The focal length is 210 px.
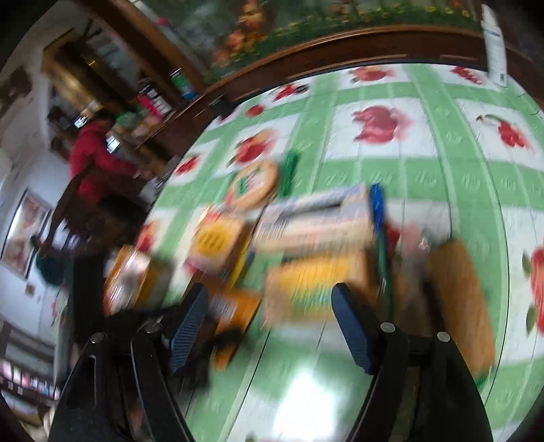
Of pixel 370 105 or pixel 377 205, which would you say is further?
pixel 370 105

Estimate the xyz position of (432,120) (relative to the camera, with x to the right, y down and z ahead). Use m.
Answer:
(0.204, -0.136, 0.175)

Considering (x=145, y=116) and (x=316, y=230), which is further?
(x=145, y=116)

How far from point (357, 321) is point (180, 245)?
281 millimetres

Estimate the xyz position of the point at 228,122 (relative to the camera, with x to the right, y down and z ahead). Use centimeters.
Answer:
(-10.1, -26.2, 46.0)

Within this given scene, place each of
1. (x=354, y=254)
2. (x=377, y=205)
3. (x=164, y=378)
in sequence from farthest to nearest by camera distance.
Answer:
(x=377, y=205), (x=354, y=254), (x=164, y=378)

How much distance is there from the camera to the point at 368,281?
0.117 metres

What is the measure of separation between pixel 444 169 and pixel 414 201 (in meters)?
0.055

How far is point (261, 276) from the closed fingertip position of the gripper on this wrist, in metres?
0.070

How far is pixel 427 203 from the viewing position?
145 mm

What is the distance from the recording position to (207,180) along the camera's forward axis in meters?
0.354

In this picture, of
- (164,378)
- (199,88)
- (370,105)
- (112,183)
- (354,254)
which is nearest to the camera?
(164,378)

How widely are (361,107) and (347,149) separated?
9.7 centimetres

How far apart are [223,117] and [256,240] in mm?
461

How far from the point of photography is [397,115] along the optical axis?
207 millimetres

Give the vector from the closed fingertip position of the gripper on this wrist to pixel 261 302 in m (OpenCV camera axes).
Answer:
(-0.008, 0.030, 0.054)

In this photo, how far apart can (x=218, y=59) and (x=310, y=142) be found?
119.1 cm

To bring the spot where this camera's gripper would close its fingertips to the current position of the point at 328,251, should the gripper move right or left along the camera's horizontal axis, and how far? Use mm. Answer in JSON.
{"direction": "right", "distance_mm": 46}

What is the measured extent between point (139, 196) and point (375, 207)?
2.914 ft

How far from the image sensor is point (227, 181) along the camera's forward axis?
0.317m

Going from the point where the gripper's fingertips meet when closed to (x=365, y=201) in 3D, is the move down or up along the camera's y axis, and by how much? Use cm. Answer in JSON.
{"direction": "up", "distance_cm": 5.8}

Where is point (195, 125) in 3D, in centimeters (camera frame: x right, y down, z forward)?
(-51.4, -72.1, 126.2)

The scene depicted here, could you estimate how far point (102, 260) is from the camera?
0.095m

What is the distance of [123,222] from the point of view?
2.203 ft

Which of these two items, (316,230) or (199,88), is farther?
(199,88)

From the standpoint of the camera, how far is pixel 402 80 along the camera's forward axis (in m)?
0.234

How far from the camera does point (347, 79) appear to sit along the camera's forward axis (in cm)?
30.5
